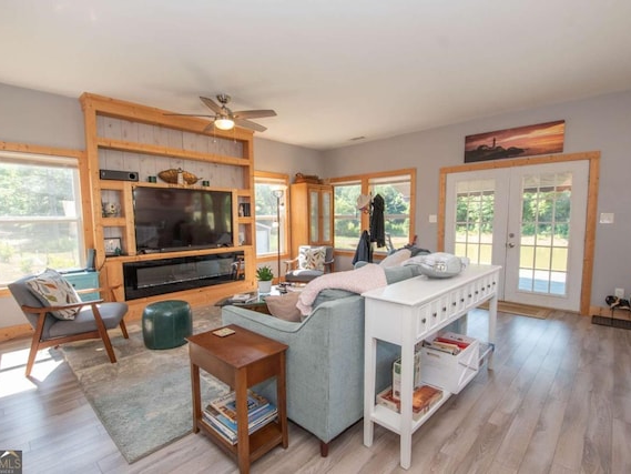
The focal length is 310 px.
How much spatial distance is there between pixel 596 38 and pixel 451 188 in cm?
258

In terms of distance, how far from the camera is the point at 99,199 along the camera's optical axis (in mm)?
3614

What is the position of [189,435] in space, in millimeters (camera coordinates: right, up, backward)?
(-754, -1180, -1829)

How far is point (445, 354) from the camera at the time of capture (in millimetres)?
1942

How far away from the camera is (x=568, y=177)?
411 cm

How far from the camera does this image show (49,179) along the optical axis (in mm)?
3515

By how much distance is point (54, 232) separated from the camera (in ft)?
11.8

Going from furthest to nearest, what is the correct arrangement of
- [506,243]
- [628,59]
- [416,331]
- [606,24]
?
[506,243] > [628,59] > [606,24] > [416,331]

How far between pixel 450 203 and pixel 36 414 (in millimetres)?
5320

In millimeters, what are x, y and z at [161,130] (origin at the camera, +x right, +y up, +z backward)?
(-2132, 1469, -4232)

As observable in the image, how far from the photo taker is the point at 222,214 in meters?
4.79

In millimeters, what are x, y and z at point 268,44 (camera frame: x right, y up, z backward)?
(-389, 1587, -2565)

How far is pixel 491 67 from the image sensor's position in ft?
10.00

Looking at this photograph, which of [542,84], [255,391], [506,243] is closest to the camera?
[255,391]

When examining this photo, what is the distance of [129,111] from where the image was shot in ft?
12.4

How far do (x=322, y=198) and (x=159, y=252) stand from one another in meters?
3.33

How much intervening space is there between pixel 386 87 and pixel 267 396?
10.7 ft

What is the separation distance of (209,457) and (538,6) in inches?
138

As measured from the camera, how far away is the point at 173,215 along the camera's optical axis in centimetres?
424

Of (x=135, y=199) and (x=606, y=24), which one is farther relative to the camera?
(x=135, y=199)

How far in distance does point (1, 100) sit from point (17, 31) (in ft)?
4.40

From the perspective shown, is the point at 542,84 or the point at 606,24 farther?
the point at 542,84

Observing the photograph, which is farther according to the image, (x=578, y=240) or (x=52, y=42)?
(x=578, y=240)
